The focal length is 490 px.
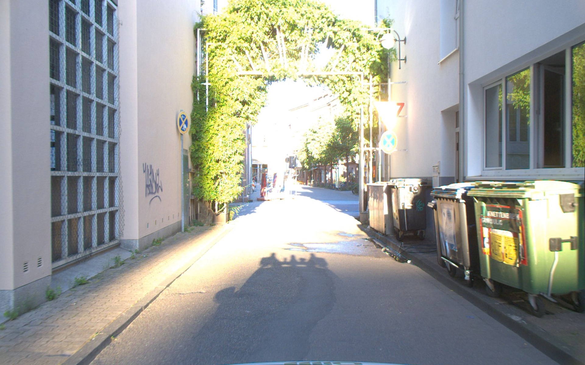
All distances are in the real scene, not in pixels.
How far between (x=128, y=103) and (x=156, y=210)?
241cm

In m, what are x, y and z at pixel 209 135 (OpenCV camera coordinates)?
(-2.70, -1.29, 15.19)

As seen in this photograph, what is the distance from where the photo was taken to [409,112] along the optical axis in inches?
528

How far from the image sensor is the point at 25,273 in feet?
17.2

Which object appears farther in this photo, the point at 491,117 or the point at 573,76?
the point at 491,117

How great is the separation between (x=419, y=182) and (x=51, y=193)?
7.66m

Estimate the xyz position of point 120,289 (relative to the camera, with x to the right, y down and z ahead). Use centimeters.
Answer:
(-228, 136, 636)

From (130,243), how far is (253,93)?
7.36 metres

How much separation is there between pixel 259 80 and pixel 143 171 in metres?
7.09

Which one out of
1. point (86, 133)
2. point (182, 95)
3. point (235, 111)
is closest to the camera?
point (86, 133)

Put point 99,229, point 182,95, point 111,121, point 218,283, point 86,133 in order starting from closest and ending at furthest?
point 218,283
point 86,133
point 99,229
point 111,121
point 182,95

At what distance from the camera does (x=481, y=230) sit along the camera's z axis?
6.11 meters

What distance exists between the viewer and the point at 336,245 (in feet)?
37.4

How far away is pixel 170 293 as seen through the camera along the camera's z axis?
634 centimetres

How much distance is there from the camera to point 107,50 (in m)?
8.75

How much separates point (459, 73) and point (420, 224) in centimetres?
337

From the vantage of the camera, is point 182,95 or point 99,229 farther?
point 182,95

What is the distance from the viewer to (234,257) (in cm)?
924

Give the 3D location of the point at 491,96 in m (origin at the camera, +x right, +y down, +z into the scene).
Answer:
(3.49, -1.42, 8.86)

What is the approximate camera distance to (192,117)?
1512cm

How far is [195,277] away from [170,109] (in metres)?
6.03

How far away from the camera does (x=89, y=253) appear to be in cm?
786

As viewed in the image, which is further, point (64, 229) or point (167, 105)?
point (167, 105)
